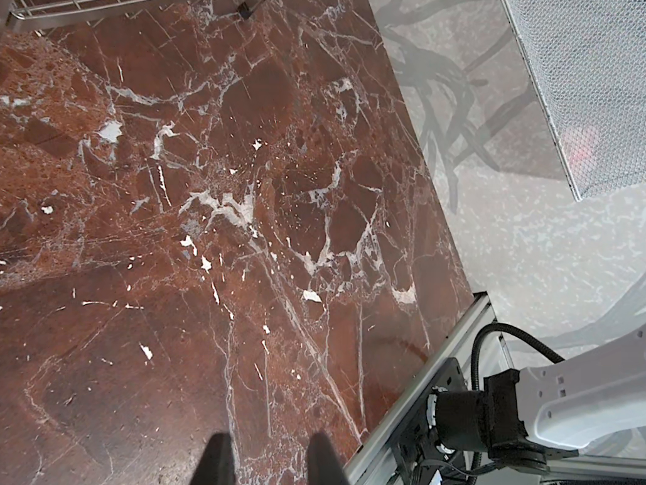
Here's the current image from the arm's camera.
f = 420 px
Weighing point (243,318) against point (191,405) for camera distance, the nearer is point (191,405).
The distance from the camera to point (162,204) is 0.33 meters.
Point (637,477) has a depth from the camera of 0.75 meters.
